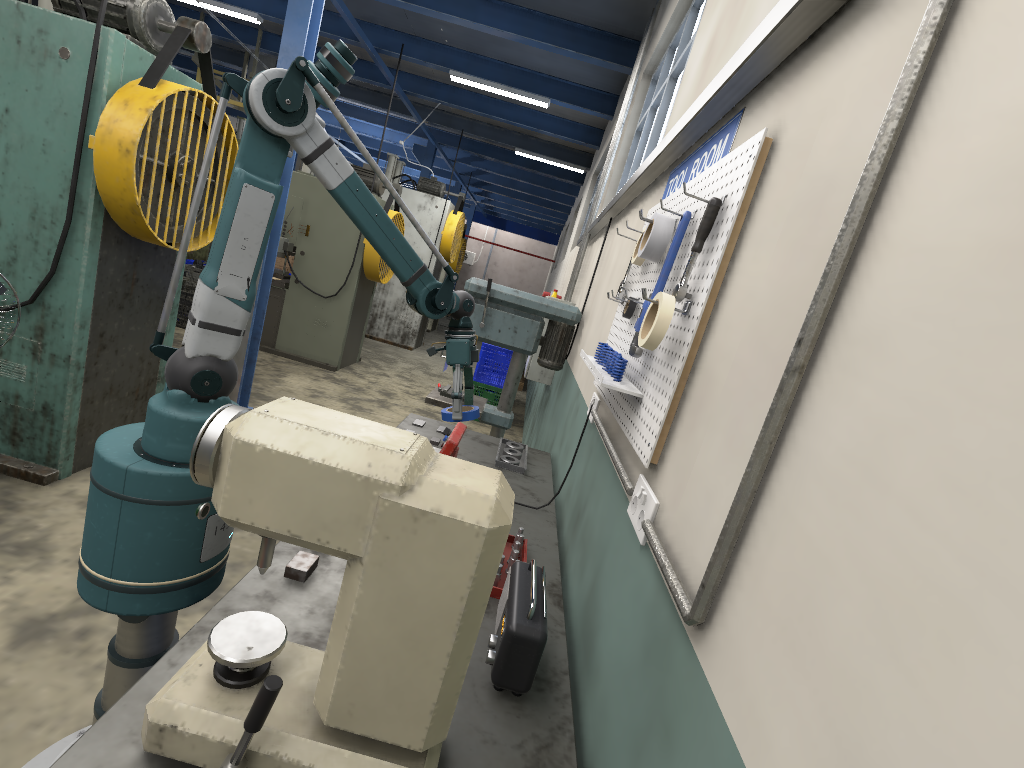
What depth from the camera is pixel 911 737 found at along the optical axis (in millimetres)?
333

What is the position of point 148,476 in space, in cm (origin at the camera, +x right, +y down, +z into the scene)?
(-72.9, 18.6, 102.8)

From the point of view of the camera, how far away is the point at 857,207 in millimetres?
533

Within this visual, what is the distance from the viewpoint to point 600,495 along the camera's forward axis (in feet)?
4.46

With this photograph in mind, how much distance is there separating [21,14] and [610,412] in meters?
3.09

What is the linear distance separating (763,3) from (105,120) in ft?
8.76

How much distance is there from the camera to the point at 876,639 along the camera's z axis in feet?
1.25

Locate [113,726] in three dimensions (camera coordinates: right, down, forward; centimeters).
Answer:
(-58.2, 50.0, 74.8)

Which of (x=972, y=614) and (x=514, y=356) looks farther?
(x=514, y=356)

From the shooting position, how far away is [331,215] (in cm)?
598.8

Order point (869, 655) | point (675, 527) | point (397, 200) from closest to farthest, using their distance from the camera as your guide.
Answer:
point (869, 655) < point (675, 527) < point (397, 200)

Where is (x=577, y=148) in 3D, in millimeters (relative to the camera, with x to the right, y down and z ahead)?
(1101, -3957, 8608)

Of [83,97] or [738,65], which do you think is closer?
[738,65]

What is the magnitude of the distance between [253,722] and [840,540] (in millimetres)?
721

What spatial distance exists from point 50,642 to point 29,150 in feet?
7.08

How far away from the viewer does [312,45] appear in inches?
147.93

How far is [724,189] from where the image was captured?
974mm

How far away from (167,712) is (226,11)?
7817 mm

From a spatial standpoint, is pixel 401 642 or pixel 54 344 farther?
pixel 54 344

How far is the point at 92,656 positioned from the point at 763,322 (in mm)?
2334

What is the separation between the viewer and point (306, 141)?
107.0cm

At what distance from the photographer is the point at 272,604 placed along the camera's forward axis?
1.07 m

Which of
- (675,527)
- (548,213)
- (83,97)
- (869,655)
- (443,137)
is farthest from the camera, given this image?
(548,213)
